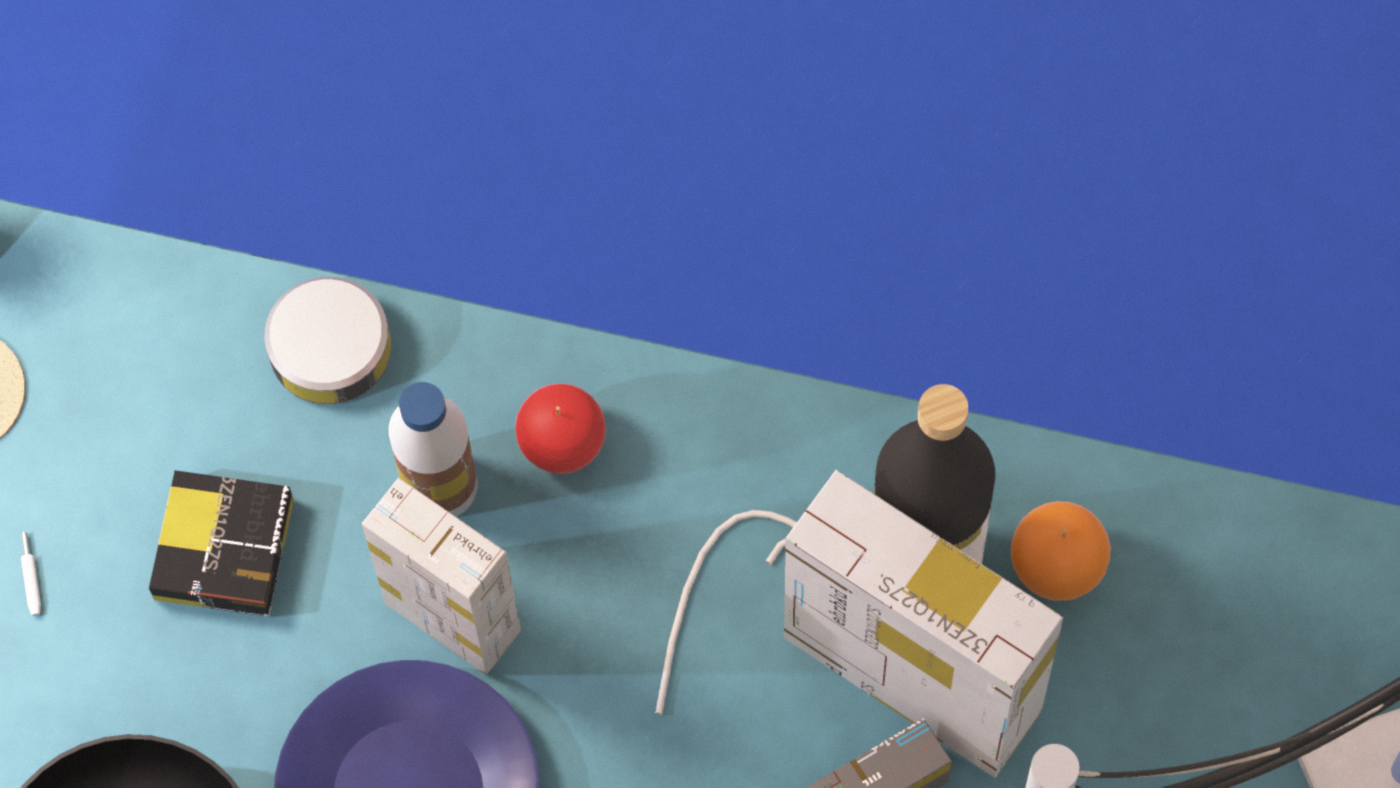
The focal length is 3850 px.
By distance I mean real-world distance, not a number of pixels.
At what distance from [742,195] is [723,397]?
37.01 inches

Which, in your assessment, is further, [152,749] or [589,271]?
[589,271]

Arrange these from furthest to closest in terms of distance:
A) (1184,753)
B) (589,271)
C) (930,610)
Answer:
(589,271) → (1184,753) → (930,610)

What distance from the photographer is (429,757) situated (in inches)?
100.99

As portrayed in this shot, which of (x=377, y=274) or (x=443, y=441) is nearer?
(x=443, y=441)

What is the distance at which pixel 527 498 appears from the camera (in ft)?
8.649

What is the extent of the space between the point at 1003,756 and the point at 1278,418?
1.040m

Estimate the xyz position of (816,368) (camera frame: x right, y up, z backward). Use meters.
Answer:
(0.107, 0.023, -3.517)

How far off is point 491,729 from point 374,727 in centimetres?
7.9

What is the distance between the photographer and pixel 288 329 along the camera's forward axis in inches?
104.21

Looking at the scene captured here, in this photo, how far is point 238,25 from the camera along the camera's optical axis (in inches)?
143.91

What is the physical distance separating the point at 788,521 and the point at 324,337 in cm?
34.3

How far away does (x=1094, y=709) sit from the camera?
257.5cm

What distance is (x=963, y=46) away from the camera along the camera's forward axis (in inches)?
143.13

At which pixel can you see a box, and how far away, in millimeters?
(442,576), 2444 millimeters

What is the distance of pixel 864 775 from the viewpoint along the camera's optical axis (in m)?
2.510

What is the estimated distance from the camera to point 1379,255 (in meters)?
3.550

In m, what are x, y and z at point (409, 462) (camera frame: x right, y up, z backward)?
(-0.191, -0.045, -2.534)
